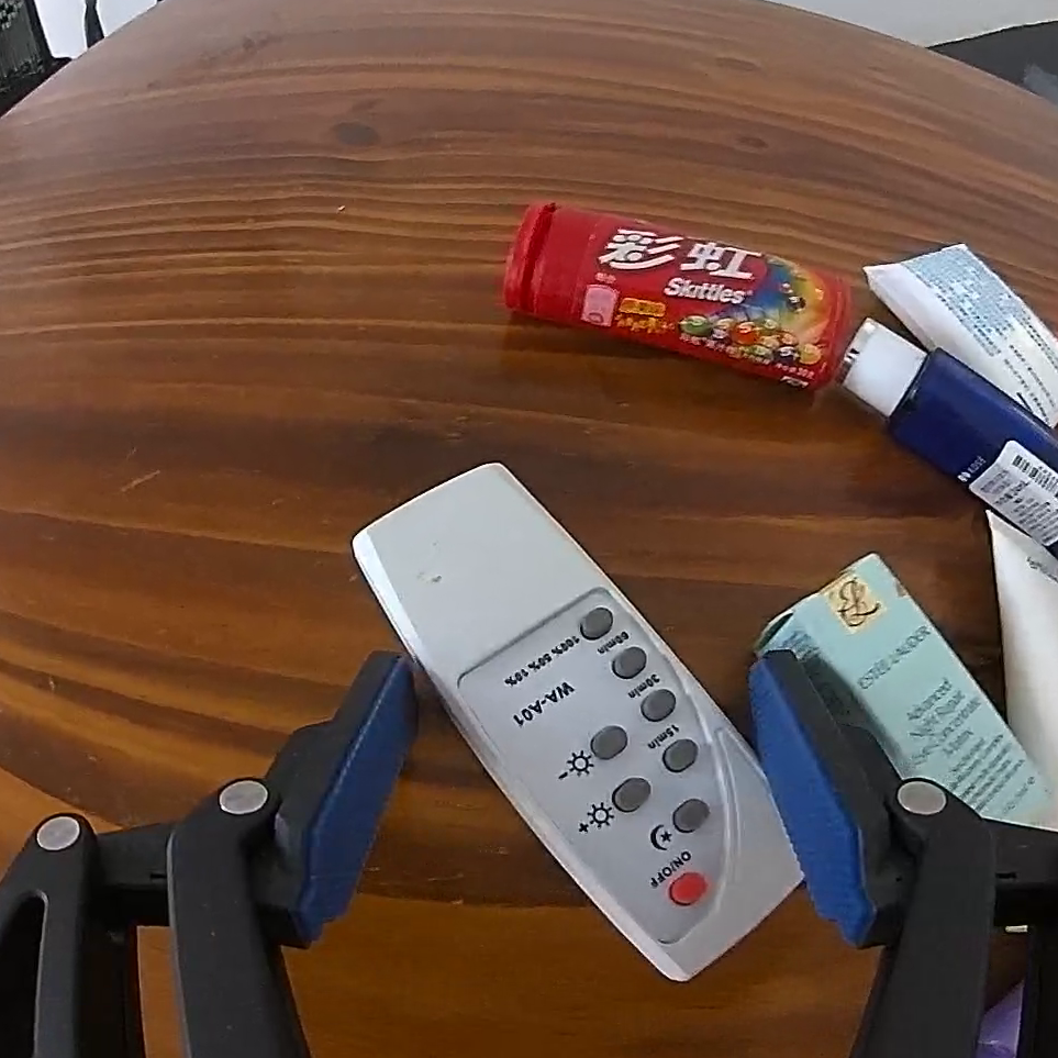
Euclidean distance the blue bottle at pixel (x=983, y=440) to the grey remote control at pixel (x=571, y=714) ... 12.2 centimeters
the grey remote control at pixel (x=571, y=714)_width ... 4.0 centimeters
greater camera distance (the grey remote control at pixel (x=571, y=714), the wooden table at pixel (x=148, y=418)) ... the wooden table
